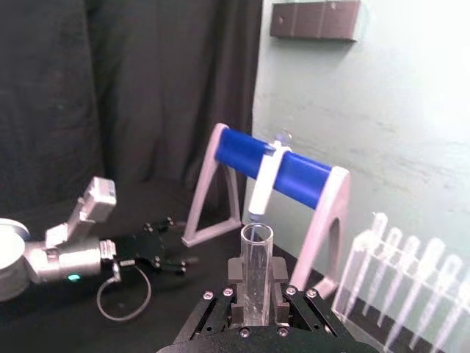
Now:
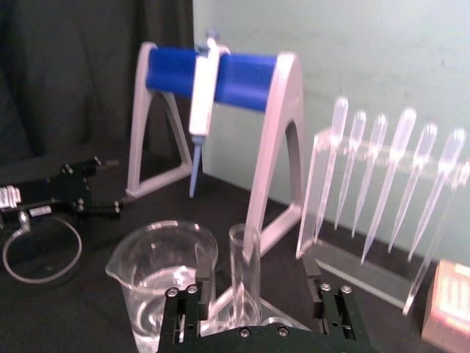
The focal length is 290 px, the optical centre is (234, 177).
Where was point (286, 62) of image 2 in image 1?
[339, 174]
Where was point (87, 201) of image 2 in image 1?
[162, 259]
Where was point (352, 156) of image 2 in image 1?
[385, 261]
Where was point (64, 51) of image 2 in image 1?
[146, 107]
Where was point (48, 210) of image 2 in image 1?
[132, 262]
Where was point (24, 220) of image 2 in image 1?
[116, 270]
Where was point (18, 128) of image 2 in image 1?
[100, 166]
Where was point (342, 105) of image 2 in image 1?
[381, 219]
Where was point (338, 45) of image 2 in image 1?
[386, 130]
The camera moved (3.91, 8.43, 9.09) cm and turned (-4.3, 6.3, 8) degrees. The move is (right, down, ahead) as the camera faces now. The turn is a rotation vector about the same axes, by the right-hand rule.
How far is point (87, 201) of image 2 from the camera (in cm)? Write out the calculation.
In image 1: (162, 259)
Lens distortion: small
Corrected for the turn = (162, 259) rotated by (4.3, -6.3, -8) degrees = (140, 250)
Shift in x = 140 - 87 = 53 px
Pixels from centre = 140 - 234 = -94 px
Depth = (focal length * move right - pixels from centre * move ahead) / shift = (290 * 3.91 - (-94) * 9.09) / 53 = (1133.9 - (-854.46)) / 53 = 1988.36 / 53 = 37.5 cm
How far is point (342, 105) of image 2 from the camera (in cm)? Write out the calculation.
In image 1: (381, 219)
Lens distortion: small
Corrected for the turn = (381, 219) rotated by (4.3, -6.3, -8) degrees = (345, 178)
Shift in y = 178 - 105 = 73 px
Pixels from centre = 178 - 177 = 1 px
Depth = (focal length * move down - pixels from centre * move ahead) / shift = (290 * 8.43 - 1 * 9.09) / 73 = (2444.7 - 9.09) / 73 = 2435.61 / 73 = 33.4 cm
